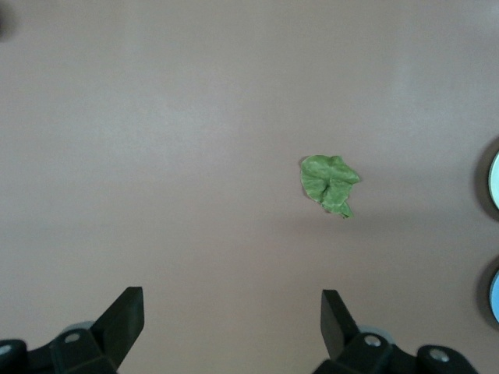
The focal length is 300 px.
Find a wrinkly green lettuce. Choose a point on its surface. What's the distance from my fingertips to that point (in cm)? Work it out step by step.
Where the fingertips would meet: pixel (232, 304), depth: about 16.4 cm
Wrinkly green lettuce: pixel (329, 183), depth: about 58.8 cm
Forward = object depth - fingertip depth = 58.8 - 16.4 = 42.4 cm
Right of the fingertips: about 16.1 cm
Down from the fingertips: about -7.6 cm
Total distance = sqrt(forward^2 + right^2 + down^2) = sqrt(42.4^2 + 16.1^2 + (-7.6)^2) = 46.0 cm
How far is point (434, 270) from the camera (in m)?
0.616
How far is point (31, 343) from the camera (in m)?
0.659
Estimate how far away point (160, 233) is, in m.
0.623
